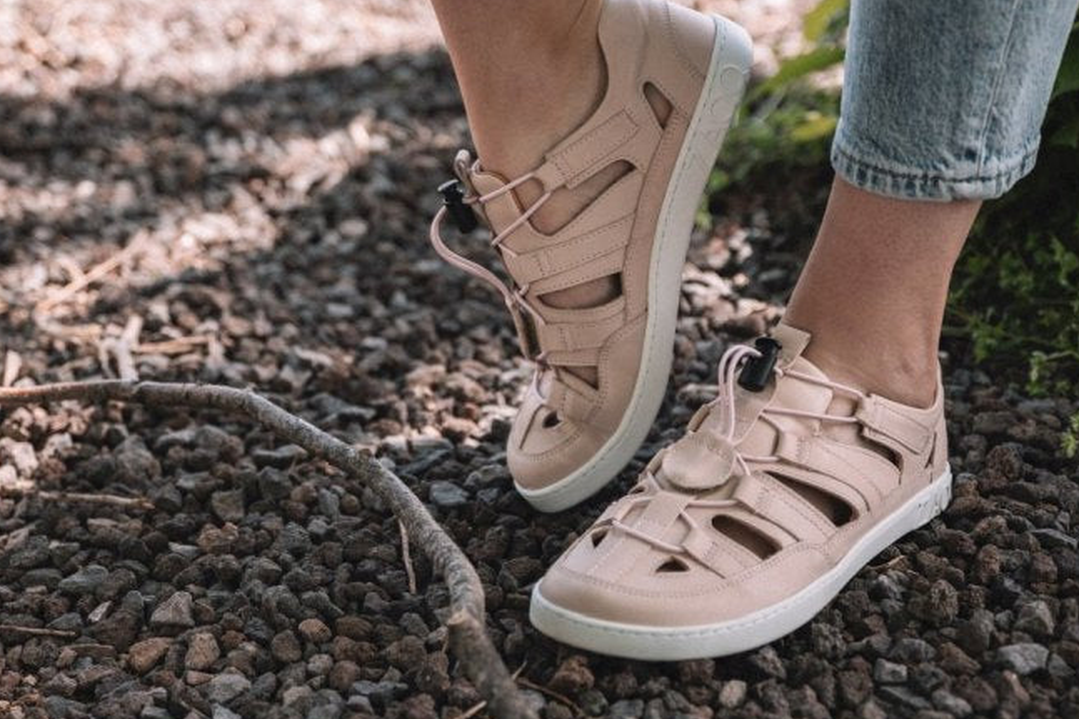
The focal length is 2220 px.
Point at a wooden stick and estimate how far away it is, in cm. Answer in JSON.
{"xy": [15, 491], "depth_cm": 118.7}
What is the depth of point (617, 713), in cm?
97.6
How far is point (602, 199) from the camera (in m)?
1.082
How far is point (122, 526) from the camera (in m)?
1.141
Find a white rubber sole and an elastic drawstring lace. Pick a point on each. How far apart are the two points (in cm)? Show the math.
White rubber sole: at (664, 269), depth ≈ 109.9 cm
Elastic drawstring lace: at (729, 436), depth ≈ 102.4 cm
Difference across the image ≈ 8.3 cm
Depth difference = 109.9 - 102.4 = 7.5 cm
Distance = √(difference across the image² + depth difference²) = √(8.3² + 7.5²) = 11.2 cm
